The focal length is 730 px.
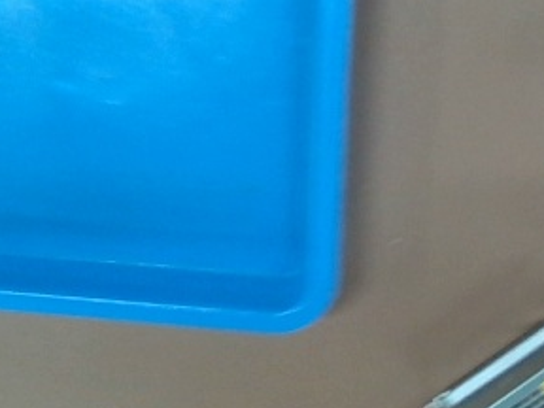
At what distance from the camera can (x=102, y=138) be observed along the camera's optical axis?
453 millimetres

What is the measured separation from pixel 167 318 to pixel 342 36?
197 millimetres

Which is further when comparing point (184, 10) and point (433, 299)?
point (433, 299)

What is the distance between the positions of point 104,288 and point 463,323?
0.220 m

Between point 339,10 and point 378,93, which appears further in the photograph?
point 378,93

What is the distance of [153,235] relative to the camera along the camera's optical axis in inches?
18.38

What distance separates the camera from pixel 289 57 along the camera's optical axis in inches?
16.35

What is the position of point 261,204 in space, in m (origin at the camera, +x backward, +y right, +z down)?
(-0.447, -0.005, 0.000)

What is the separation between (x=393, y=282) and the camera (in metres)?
0.448

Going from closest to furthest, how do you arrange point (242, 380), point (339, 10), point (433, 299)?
point (339, 10) < point (433, 299) < point (242, 380)

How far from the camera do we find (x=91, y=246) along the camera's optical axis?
0.477m

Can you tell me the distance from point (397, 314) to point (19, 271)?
9.17 inches

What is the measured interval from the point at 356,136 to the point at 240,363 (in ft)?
0.556

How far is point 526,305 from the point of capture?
17.20 inches

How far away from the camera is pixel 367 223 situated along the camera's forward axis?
17.30 inches

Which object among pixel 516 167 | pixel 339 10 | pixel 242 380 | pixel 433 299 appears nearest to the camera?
pixel 339 10

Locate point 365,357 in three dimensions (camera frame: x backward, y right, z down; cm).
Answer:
(-46.9, 6.1, 9.8)

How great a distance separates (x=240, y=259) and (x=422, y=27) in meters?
0.178

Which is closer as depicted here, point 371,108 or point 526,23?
point 526,23

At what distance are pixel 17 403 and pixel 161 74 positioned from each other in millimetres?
251

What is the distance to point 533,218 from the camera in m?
0.418

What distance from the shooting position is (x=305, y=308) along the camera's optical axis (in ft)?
1.415

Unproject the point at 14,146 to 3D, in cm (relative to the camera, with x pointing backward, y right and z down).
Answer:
(-46.5, -15.1, -3.5)
